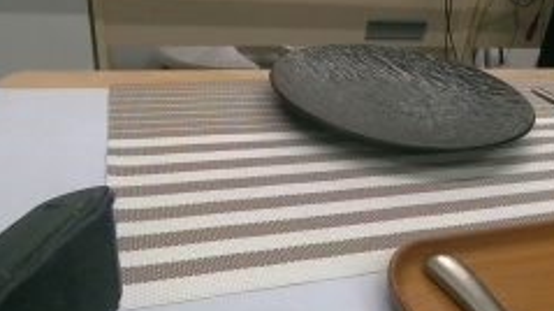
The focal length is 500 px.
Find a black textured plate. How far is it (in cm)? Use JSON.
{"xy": [399, 98], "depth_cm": 41.8}
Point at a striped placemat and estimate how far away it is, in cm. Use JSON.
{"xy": [267, 203], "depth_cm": 28.2}
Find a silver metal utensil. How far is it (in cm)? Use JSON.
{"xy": [453, 277], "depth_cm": 23.1}
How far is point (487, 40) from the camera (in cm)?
172.3
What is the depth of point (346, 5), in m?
1.521
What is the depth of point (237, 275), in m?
0.230
